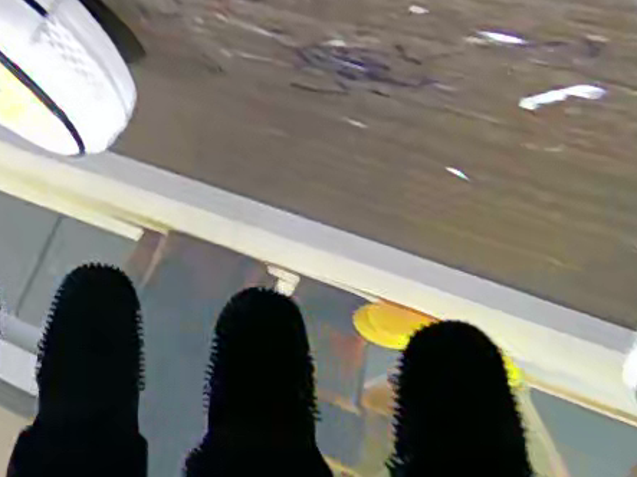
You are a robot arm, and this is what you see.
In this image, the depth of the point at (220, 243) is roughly 21 inches.
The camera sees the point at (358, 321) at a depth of 20 inches.
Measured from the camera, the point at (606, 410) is 20 inches away.
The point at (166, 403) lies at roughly 20 inches from the camera.
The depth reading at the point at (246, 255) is 21 inches.
